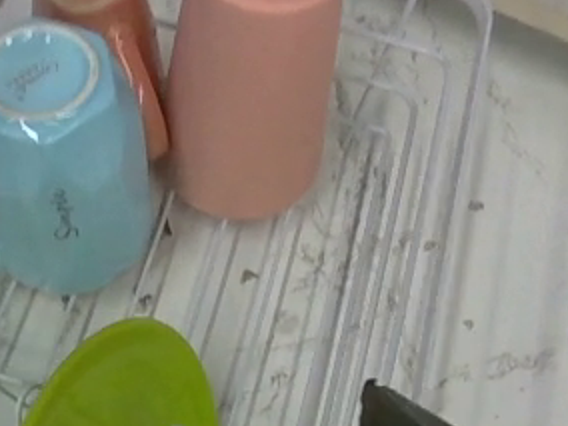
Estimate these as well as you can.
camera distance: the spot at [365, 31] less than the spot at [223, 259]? No
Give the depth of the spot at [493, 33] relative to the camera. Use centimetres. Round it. 53 cm
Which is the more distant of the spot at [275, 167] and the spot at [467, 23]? The spot at [467, 23]
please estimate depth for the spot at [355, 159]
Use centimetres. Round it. 46 cm
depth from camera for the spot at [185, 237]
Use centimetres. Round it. 42 cm
